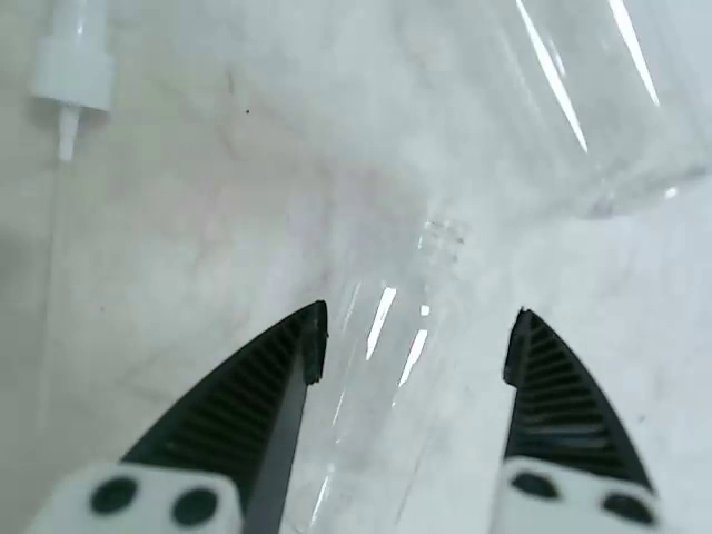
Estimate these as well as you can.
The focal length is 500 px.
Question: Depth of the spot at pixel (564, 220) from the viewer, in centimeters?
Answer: It's roughly 17 cm from the lens.

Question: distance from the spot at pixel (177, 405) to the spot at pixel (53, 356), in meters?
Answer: About 0.13 m, straight-line.

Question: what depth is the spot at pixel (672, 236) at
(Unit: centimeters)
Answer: About 17 cm.

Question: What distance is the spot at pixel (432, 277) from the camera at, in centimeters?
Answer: About 18 cm.

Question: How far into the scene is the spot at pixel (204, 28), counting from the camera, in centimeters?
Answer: 16 cm.

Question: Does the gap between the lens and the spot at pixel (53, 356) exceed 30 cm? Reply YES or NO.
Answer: NO.

